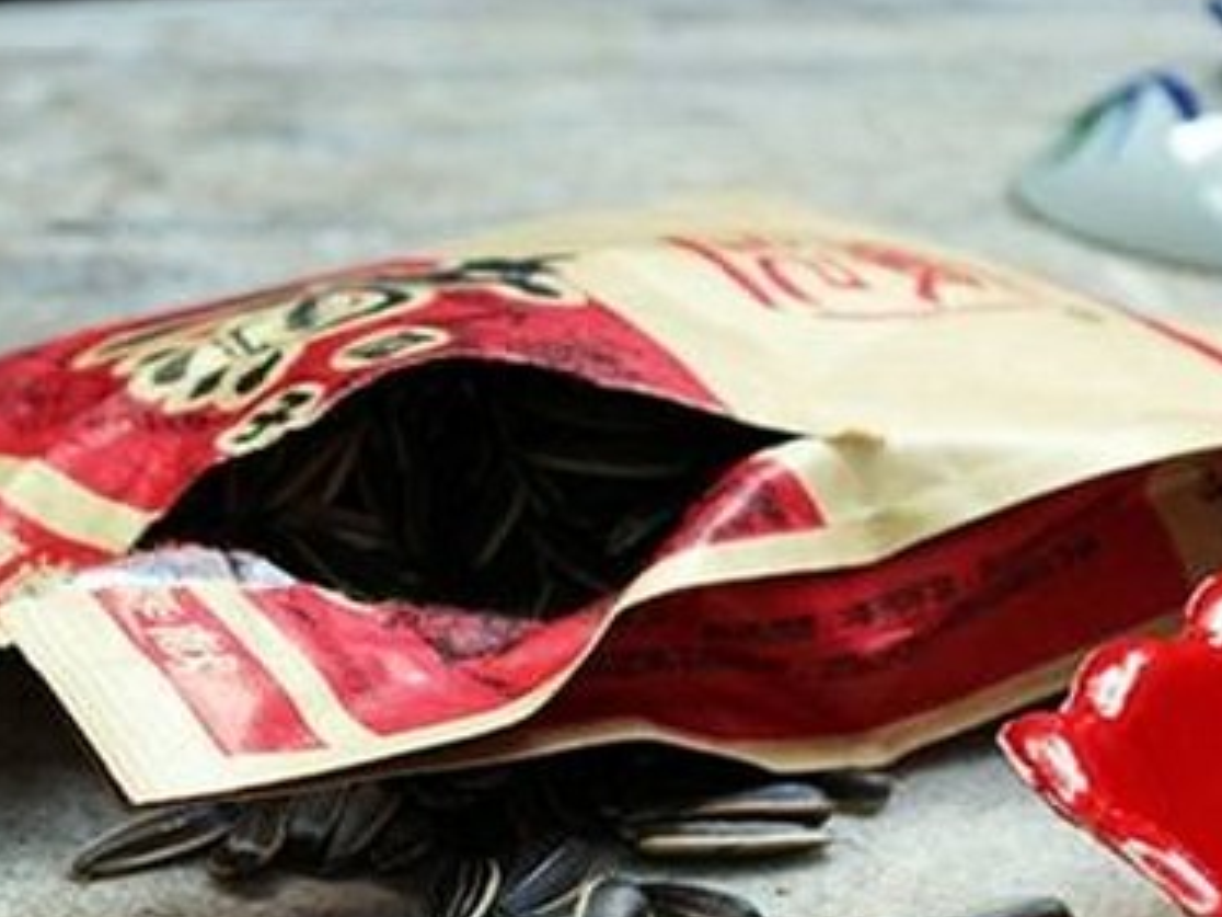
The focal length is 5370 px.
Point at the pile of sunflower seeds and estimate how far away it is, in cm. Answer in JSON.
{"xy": [625, 885], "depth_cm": 53.8}
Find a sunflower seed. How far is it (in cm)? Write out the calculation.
Location: (744, 806)
Edges: (625, 820), (829, 800)
Span in pixels = √((829 − 625)² + (820 − 800)²) = 205 px
True span ≈ 2.1 cm
Depth = focal length × true span / span in pixels = 5370 × 2.1 / 205 = 55.0 cm
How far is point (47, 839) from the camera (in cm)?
54.8
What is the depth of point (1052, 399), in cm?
58.9
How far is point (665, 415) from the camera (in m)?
0.583
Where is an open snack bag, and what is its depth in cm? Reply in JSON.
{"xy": [573, 497], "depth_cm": 58.3}
